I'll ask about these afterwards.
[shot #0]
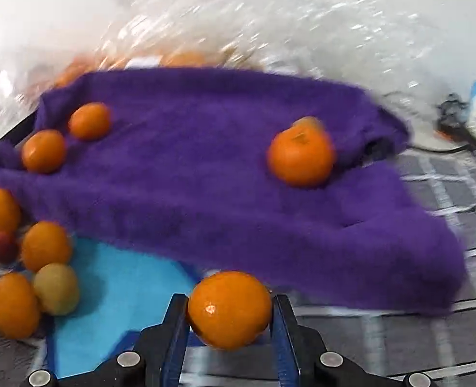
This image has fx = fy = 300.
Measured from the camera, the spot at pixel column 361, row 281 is 0.130m away.
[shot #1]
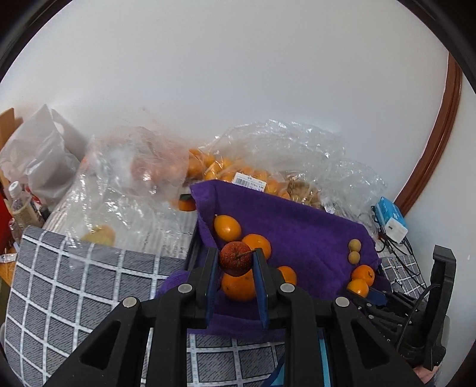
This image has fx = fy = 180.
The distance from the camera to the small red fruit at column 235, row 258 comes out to 0.109m.
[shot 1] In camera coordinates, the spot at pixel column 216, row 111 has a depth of 0.335m.
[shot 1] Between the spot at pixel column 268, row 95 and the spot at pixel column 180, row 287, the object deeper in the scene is the spot at pixel column 268, row 95.
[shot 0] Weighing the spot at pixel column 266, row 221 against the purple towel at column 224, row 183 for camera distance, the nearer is the spot at pixel column 266, row 221.
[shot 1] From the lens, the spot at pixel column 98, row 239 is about 0.176m away.
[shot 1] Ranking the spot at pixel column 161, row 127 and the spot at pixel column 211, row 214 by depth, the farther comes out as the spot at pixel column 161, row 127.
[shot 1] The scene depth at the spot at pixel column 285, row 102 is 0.326m.
